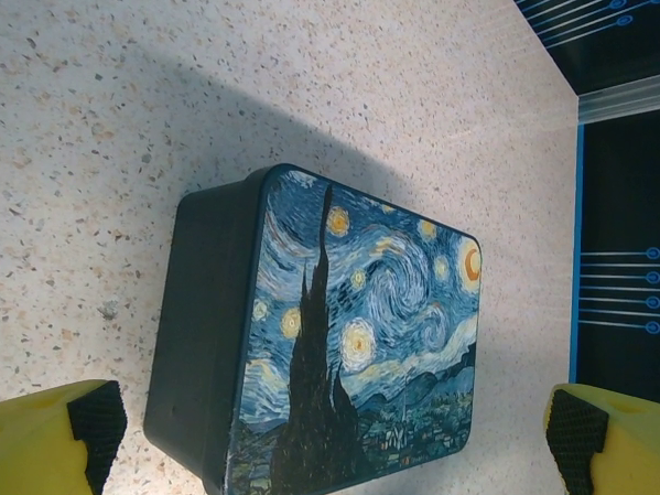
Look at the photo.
- Report the depth value at the point at [476, 268]. Use a full sentence.
- From where the picture was taken, the point at [476, 268] is about 270 mm away.
- From where this photo was taken, how far away is the point at [277, 399]? Use a full sentence.
- From where the picture was taken, the point at [277, 399] is about 158 mm away.
- Along the viewing direction, how far away is the point at [387, 71]? Use a full sentence.
- In camera coordinates, the point at [387, 71] has a depth of 336 mm.
- Is the point at [318, 266] or the point at [608, 354] the nearer one? Use a full sentence.
- Out of the point at [318, 266] and the point at [608, 354], closest to the camera is the point at [318, 266].
- Is the separation between the point at [559, 173] and the camera under 1000 mm?
- Yes.
- So how far away from us is the point at [560, 286] in this picture? Use a full sentence.
- From the lens, the point at [560, 286] is about 612 mm away.
- Give the 3D distance separating the point at [559, 173] and the point at [387, 71]. Use a full sentence.
- The distance separating the point at [559, 173] and the point at [387, 71] is roughly 409 mm.
